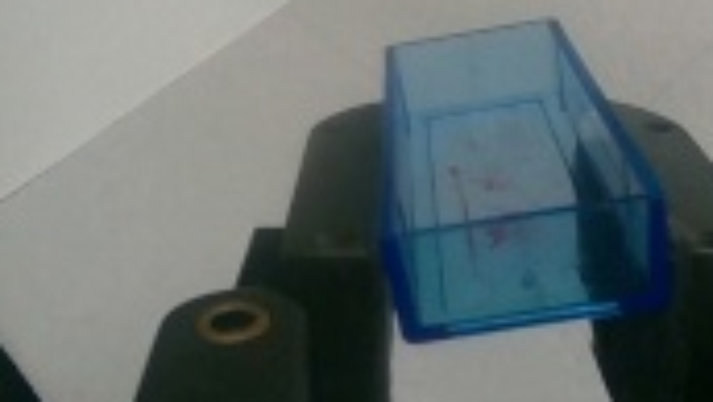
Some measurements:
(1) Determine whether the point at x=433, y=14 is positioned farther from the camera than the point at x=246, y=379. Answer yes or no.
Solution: yes
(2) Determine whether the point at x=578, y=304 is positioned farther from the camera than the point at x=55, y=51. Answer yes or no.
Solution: no
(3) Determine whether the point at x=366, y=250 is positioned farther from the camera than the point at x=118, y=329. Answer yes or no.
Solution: no
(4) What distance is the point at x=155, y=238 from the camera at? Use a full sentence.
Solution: In camera coordinates, the point at x=155, y=238 has a depth of 21.9 cm.
